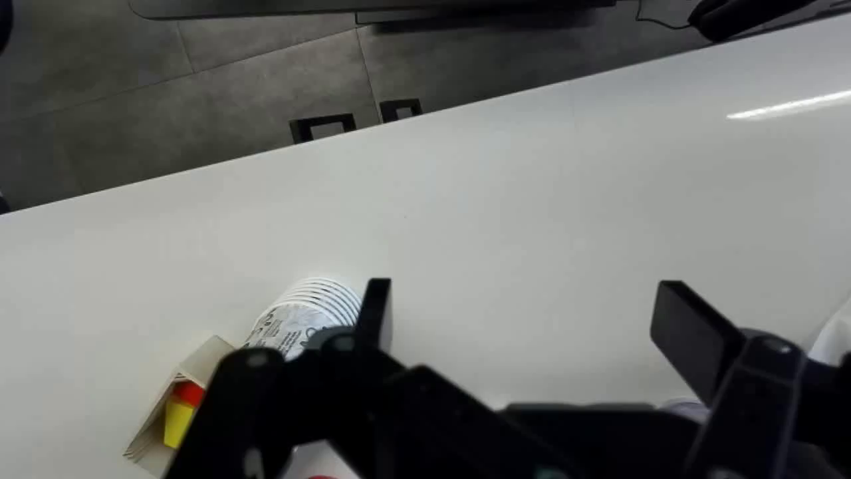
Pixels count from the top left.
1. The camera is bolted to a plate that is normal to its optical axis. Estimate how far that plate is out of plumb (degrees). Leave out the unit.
72
